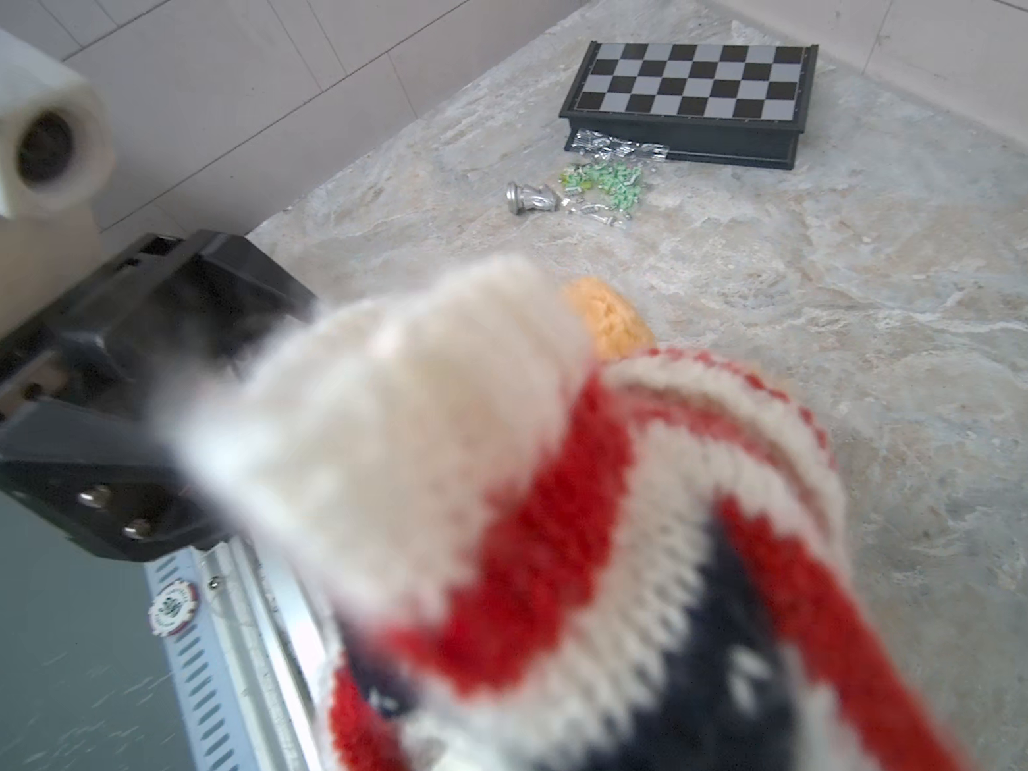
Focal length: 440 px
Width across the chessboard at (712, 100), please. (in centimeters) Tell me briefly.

The chessboard at (712, 100) is roughly 12.7 centimeters across.

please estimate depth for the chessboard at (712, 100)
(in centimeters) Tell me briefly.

In this image, the depth of the chessboard at (712, 100) is roughly 45.3 centimeters.

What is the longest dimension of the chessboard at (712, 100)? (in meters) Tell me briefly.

The overall length of the chessboard at (712, 100) works out to 0.245 meters.

